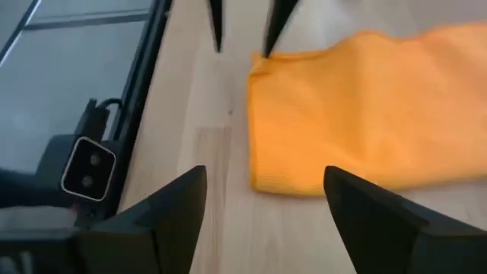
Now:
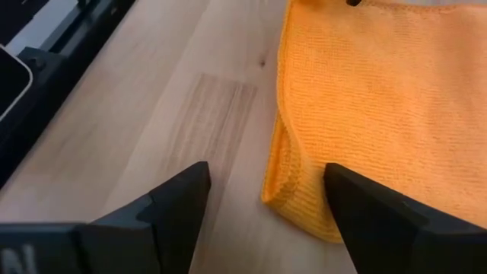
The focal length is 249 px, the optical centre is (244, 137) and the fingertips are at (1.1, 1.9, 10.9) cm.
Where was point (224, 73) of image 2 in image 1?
[211, 124]
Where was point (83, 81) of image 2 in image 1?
[136, 150]
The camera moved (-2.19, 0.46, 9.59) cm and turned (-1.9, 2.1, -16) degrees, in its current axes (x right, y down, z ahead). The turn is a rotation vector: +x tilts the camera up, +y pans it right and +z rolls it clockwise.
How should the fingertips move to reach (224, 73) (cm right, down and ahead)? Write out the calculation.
In image 1: (211, 124)
Lens distortion: small
With the camera's turn undone = (211, 124) rotated by (1.9, -2.1, 16) degrees = (208, 106)
Disparity in y = 106 − 73 = 33 px
Pixels from centre = 106 − 137 = -31 px
Depth = (focal length × move down − pixels from centre × move ahead) / disparity = (249 × 0.46 − (-31) × 9.59) / 33 = (114.54 − (-297.29)) / 33 = 411.83 / 33 = 12.5 cm
Right of the camera = (x − centre x) × depth / focal length = (224 − 244) × 12.5 / 249 = -1.0 cm
Down from the camera = (y − centre y) × depth / focal length = (73 − 137) × 12.5 / 249 = -3.2 cm
From the fingertips = (right, down, depth) − fingertips = (-1.0, -3.2, 12.5) − (1.1, 1.9, 10.9) = (-2.1, -5.1, 1.6) cm
Between the fingers? no
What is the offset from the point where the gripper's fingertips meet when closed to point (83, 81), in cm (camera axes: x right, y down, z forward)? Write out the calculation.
In image 1: (136, 150)
Lens distortion: small
With the camera's turn undone = (136, 150) rotated by (1.9, -2.1, 16) degrees = (127, 110)
Disparity in x = 127 − 83 = 44 px
Pixels from centre = 127 − 244 = -117 px
Depth = (focal length × move right − pixels from centre × move ahead) / disparity = (249 × (-2.19) − (-117) × 9.59) / 44 = (-545.31 − (-1122.03)) / 44 = 576.72 / 44 = 13.1 cm
Right of the camera = (x − centre x) × depth / focal length = (83 − 244) × 13.1 / 249 = -8.5 cm
Down from the camera = (y − centre y) × depth / focal length = (81 − 137) × 13.1 / 249 = -2.9 cm
From the fingertips = (right, down, depth) − fingertips = (-8.5, -2.9, 13.1) − (1.1, 1.9, 10.9) = (-9.6, -4.8, 2.2) cm
Between the fingers? no
